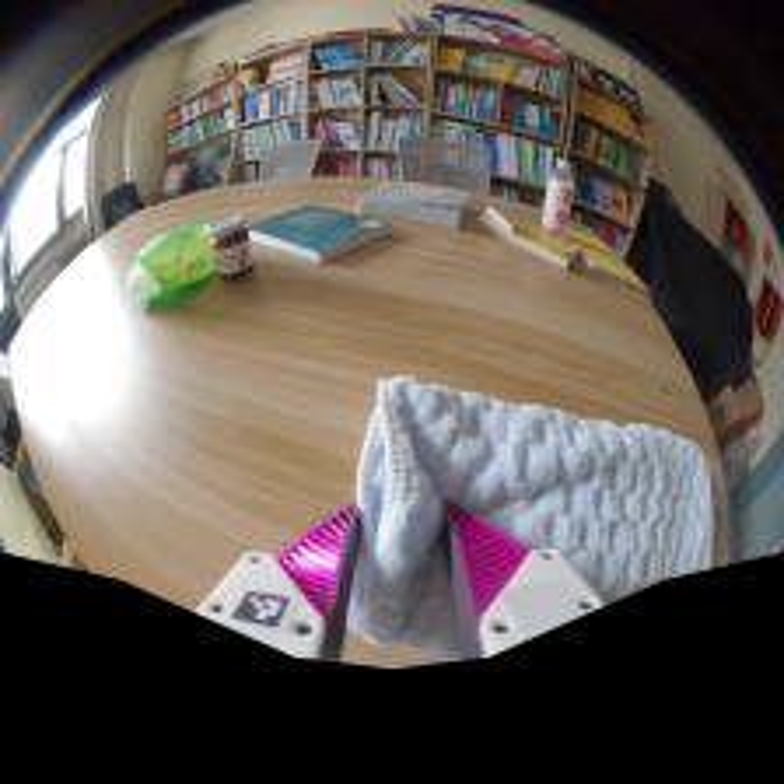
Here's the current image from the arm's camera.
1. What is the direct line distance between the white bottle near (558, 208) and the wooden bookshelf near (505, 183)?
Around 136.7 cm, point to point.
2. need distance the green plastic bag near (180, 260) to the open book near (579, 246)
Approximately 79.6 cm.
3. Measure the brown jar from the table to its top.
Its top is 9.3 cm up.
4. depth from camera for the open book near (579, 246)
Roughly 55.8 cm from the viewpoint.
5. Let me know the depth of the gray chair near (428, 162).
It's 111.0 cm away.
